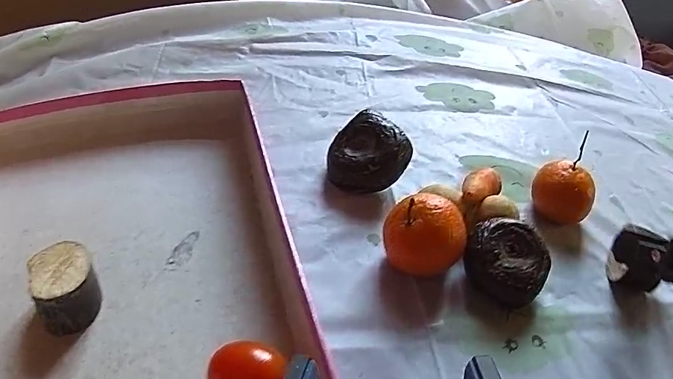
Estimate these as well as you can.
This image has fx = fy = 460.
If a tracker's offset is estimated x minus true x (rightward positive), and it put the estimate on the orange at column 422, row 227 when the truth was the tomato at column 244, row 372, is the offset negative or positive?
positive
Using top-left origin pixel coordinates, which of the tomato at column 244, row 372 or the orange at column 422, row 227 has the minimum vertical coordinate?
the orange
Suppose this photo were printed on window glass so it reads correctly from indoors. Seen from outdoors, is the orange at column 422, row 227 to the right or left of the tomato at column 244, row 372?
left
